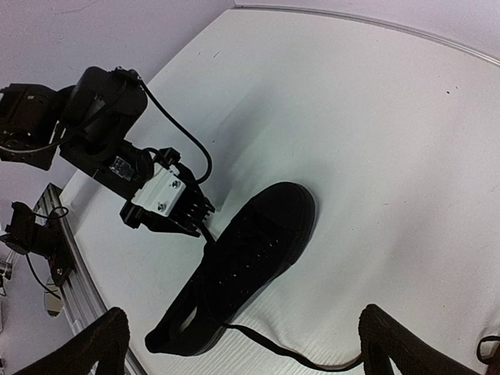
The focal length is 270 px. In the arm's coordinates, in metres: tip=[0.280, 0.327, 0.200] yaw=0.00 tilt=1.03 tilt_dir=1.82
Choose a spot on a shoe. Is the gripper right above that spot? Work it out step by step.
Shoe: pixel (264, 240)
Spot straight below the gripper: (319, 322)
Gap right in the picture ≈ -0.044 m
Gap up in the picture ≈ 0.087 m
Picture right, in the arm's axes = (cos(yaw), sin(yaw)) = (cos(0.00), sin(0.00)) = (1.000, 0.000)
Picture up, in the arm's axes = (-sin(yaw), cos(yaw)) = (0.000, 1.000)
Move = gap right × picture right + gap up × picture up = -0.044 × (1.000, 0.000) + 0.087 × (0.000, 1.000) = (-0.044, 0.087) m
Goal = tip + move = (0.280, 0.327) + (-0.044, 0.087) = (0.236, 0.414) m
Length of the move = √((-0.044)² + 0.087²) = 0.097 m
Lined up (within 0.02 m)? 0.097 ≥ 0.02, so no
